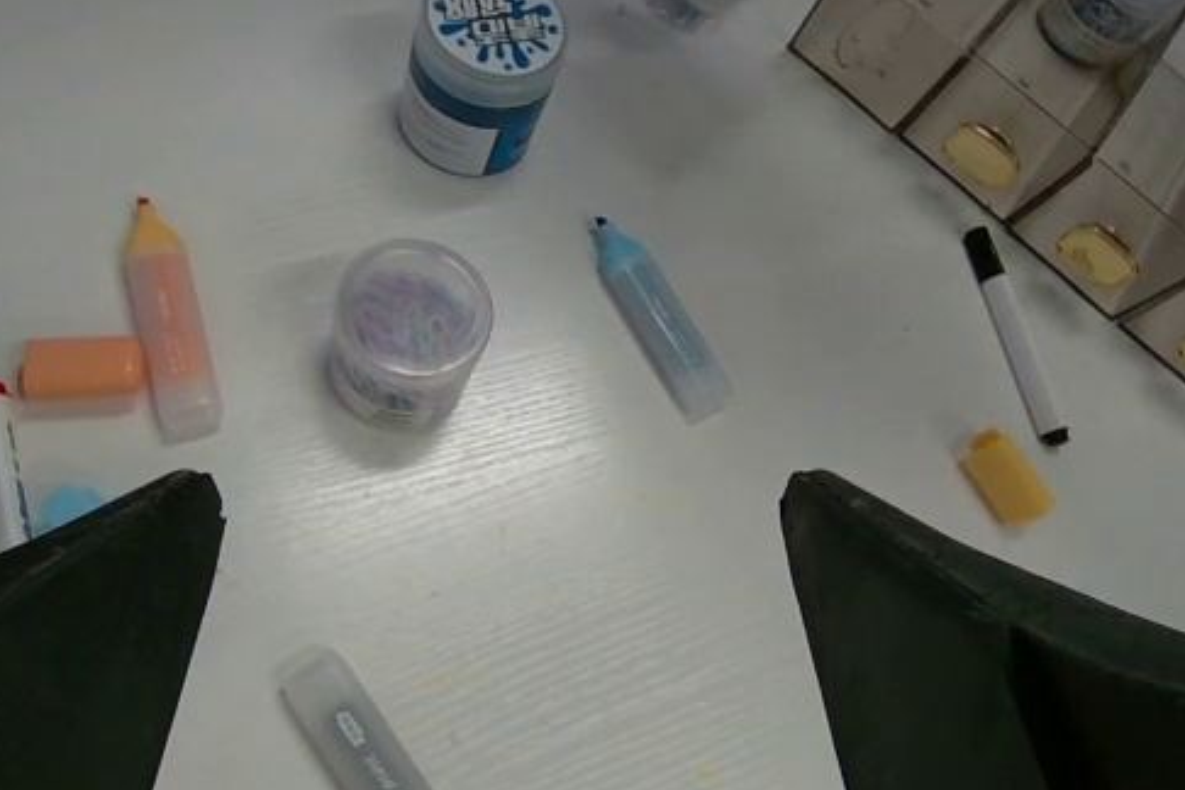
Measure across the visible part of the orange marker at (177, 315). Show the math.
Real span: about 2.5 cm
Edge pixels: (134, 326), (201, 309)
Apparent span = sqrt((201 - 134)^2 + (326 - 309)^2) = 69 px
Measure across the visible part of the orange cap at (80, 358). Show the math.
Real span: about 2.3 cm
Edge pixels: (80, 337), (82, 398)
Apparent span = sqrt((82 - 80)^2 + (398 - 337)^2) = 61 px
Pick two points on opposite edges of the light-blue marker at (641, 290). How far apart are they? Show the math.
Real span: about 10.6 cm
Edge pixels: (597, 217), (715, 414)
Apparent span = sqrt((715 - 597)^2 + (414 - 217)^2) = 230 px
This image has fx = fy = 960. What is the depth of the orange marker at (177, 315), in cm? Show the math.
Distance from the camera = focal length * real span / apparent span = 960 * 2.5 / 69 = 34.8 cm
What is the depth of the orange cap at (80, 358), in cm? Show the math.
Distance from the camera = focal length * real span / apparent span = 960 * 2.3 / 61 = 36.2 cm
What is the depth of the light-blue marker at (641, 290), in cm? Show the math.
Distance from the camera = focal length * real span / apparent span = 960 * 10.6 / 230 = 44.2 cm
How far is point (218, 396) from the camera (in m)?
0.366
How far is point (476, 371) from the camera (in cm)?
40.5
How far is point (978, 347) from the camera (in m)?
0.485
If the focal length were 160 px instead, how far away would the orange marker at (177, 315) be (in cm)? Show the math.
Distance from the camera = focal length * real span / apparent span = 160 * 2.5 / 69 = 5.8 cm
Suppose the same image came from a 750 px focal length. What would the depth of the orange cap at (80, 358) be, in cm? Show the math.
Distance from the camera = focal length * real span / apparent span = 750 * 2.3 / 61 = 28.3 cm
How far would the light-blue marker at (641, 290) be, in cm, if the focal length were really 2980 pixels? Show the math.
Distance from the camera = focal length * real span / apparent span = 2980 * 10.6 / 230 = 137.3 cm
